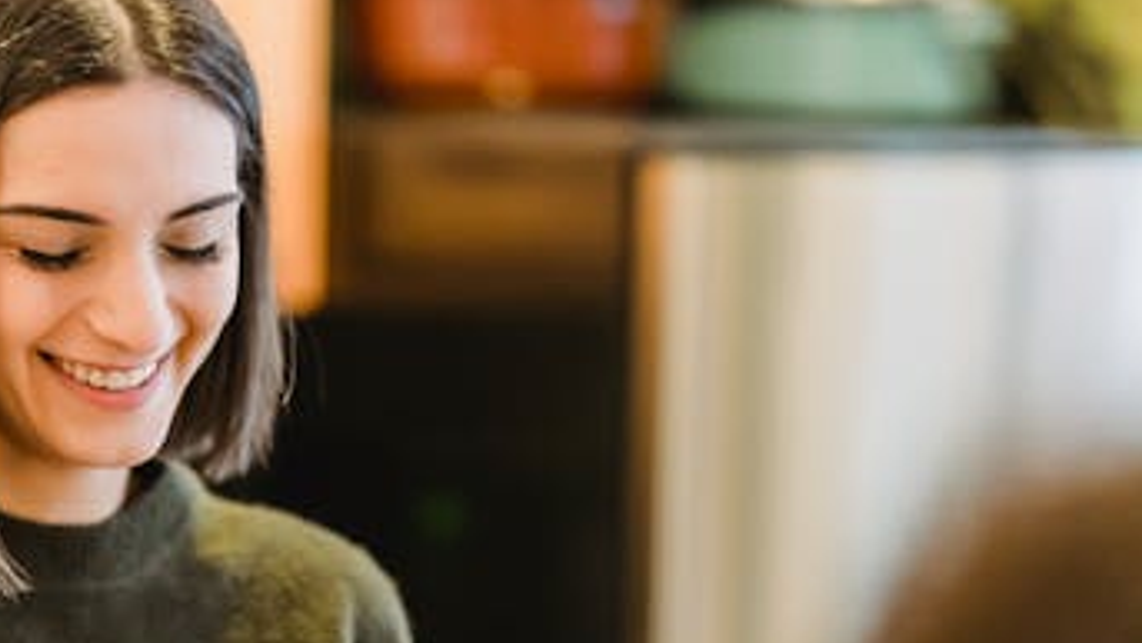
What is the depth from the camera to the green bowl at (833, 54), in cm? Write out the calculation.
Opposite edges: (665, 60), (995, 60)
True size across the line of sight ~ 25.9 cm
Size in pixels = 995 - 665 = 330 px
Focal length ~ 3850 px
Depth = focal length * true size / size in pixels = 3850 * 25.9 / 330 = 302.2 cm
